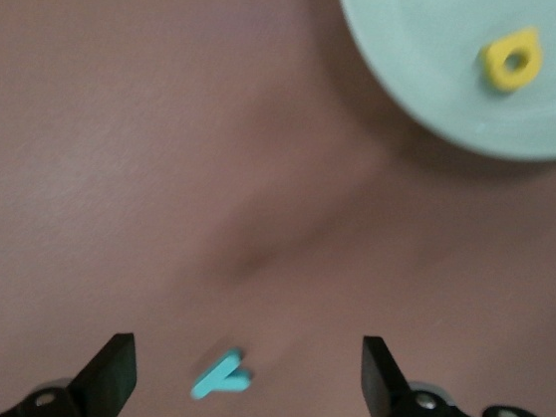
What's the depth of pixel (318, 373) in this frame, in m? It's 0.233 m away.
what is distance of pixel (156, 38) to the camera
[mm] It's roughly 188 mm from the lens.
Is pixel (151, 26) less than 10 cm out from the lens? Nope
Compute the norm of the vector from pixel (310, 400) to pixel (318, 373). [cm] Looks like 1.9 cm.
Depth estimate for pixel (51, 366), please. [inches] Pixel (51, 366) sits about 8.9 in away.
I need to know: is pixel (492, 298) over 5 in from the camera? Yep
